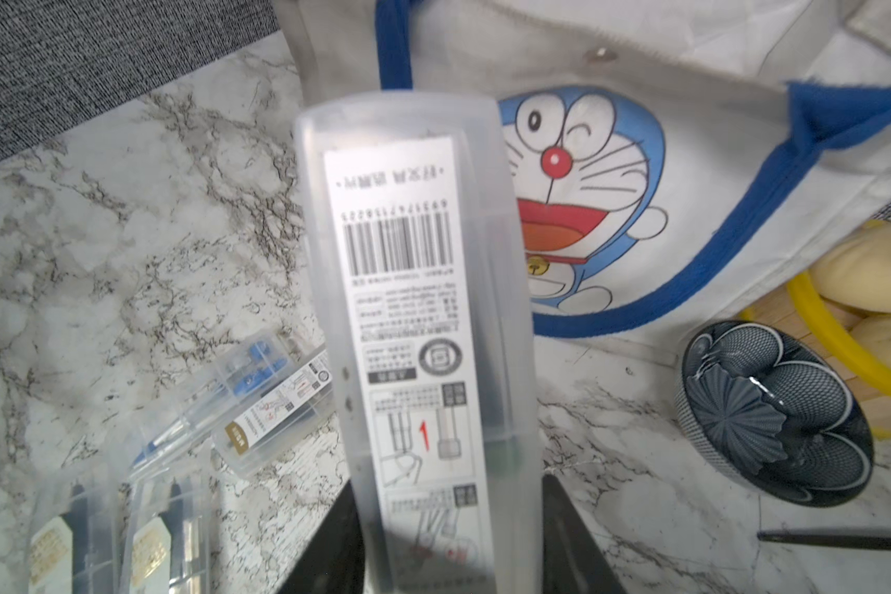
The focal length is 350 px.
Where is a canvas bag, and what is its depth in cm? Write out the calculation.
Location: (685, 192)
Edges: (571, 339), (624, 42)
Size in the image = sqrt((624 - 571)^2 + (339 - 42)^2) = 302 px
Physical size ≈ 15.7 cm
Depth = focal length * physical size / size in the image = 350 * 15.7 / 302 = 18.2 cm
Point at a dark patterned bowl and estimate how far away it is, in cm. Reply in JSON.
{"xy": [768, 411], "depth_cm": 26.7}
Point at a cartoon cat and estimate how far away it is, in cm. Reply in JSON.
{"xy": [584, 141], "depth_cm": 17.2}
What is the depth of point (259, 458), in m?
0.245
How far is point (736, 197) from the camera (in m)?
0.181
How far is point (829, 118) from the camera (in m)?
0.110
